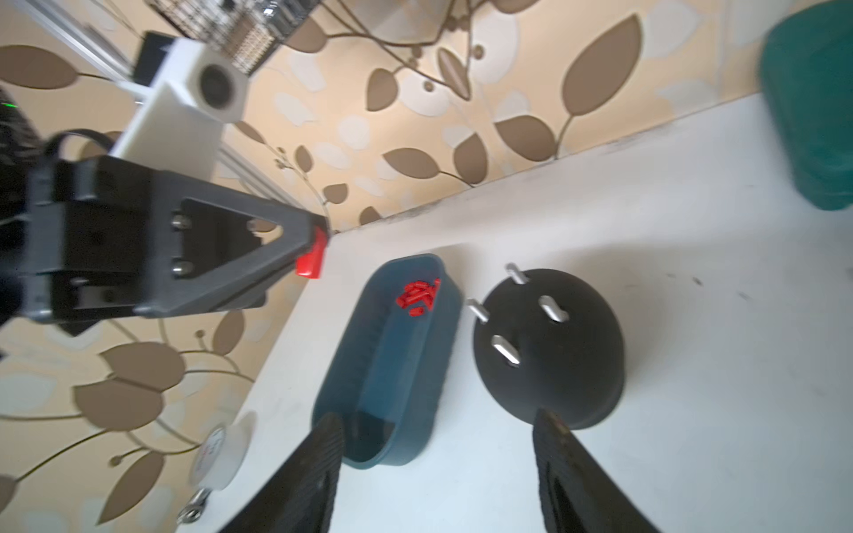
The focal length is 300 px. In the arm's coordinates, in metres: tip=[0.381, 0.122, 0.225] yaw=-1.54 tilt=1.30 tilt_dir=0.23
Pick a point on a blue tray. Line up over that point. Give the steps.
Blue tray: pixel (383, 382)
Spot straight below the gripper: (608, 514)
Gap right in the image ≈ -0.243 m
Gap up in the image ≈ 0.153 m
Image right, in the arm's axes = (cos(yaw), sin(yaw)) = (cos(-1.54), sin(-1.54)) = (0.031, -1.000)
Image up, in the arm's axes = (-sin(yaw), cos(yaw)) = (1.000, 0.031)
Move = gap right × image right + gap up × image up = -0.243 × (0.031, -1.000) + 0.153 × (1.000, 0.031) = (0.145, 0.248) m
New position = tip + move = (0.381, 0.122) + (0.145, 0.248) = (0.526, 0.370) m
Distance to move = √(0.145² + 0.248²) = 0.287 m
Already lined up (within 0.02 m)? 0.287 ≥ 0.02, so no
